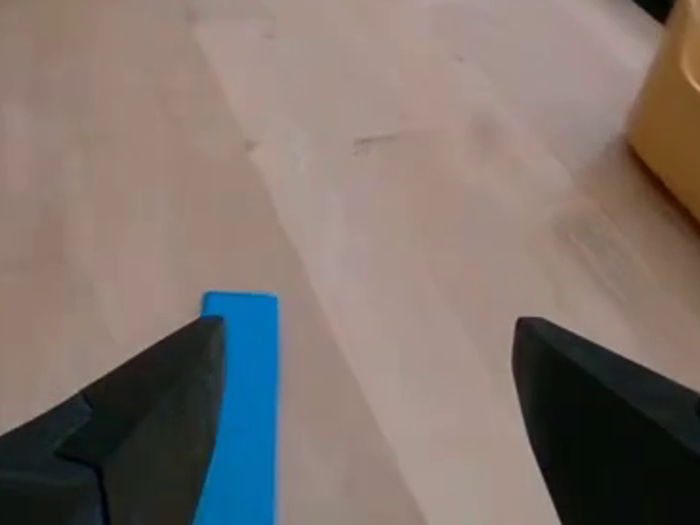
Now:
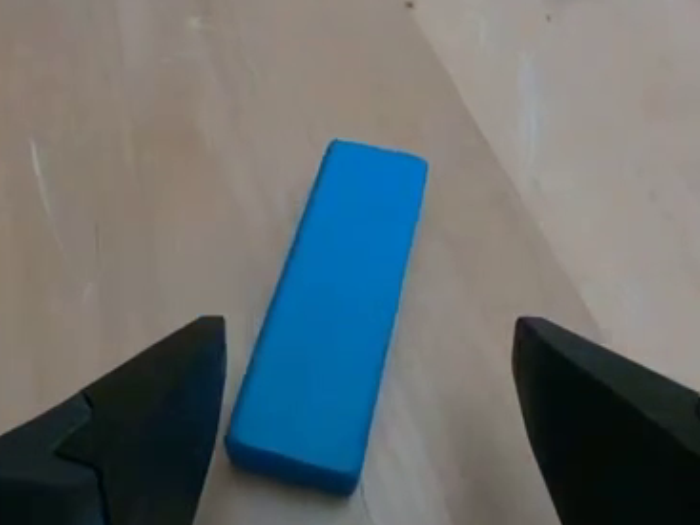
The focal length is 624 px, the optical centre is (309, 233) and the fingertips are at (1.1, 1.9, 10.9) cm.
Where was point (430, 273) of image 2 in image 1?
[288, 393]
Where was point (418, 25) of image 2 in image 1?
[255, 165]
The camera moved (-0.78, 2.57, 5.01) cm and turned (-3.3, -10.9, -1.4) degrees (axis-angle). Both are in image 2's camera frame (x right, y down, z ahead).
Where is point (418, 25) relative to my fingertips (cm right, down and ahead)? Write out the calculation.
In image 1: (255, 165)
Lens distortion: small
Corrected for the turn = (255, 165) rotated by (3.3, 10.9, 1.4) degrees = (376, 128)
Shift in y = 128 - 25 = 103 px
Pixels from centre = 128 - 233 = -105 px
Depth = (focal length * move down - pixels from centre * move ahead) / shift = (624 * 2.57 - (-105) * 5.01) / 103 = (1603.68 - (-526.05)) / 103 = 2129.73 / 103 = 20.7 cm
Right of the camera = (x - centre x) * depth / focal length = (418 - 309) * 20.7 / 624 = 3.6 cm
Down from the camera = (y - centre y) * depth / focal length = (25 - 233) * 20.7 / 624 = -6.9 cm
From the fingertips = (right, down, depth) - fingertips = (3.6, -6.9, 20.7) - (1.1, 1.9, 10.9) = (2.5, -8.8, 9.8) cm
Is that point where the fingertips would close? no
